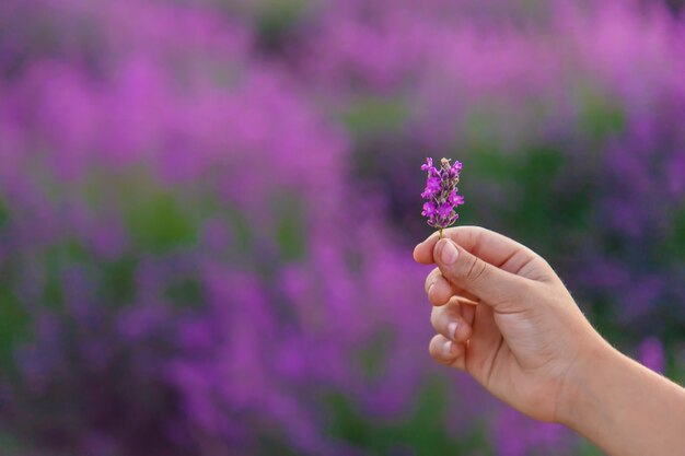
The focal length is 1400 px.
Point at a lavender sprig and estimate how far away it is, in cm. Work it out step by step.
Pixel: (441, 194)
Edges: (440, 236), (442, 159)
Size in pixels = sqrt((442 - 440)^2 + (236 - 159)^2) = 77 px
Actual size ≈ 4.0 cm
Depth = focal length * actual size / size in pixels = 1400 * 4.0 / 77 = 72.7 cm
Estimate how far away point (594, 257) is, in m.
1.041
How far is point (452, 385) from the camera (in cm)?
95.8
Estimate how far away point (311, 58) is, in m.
1.082
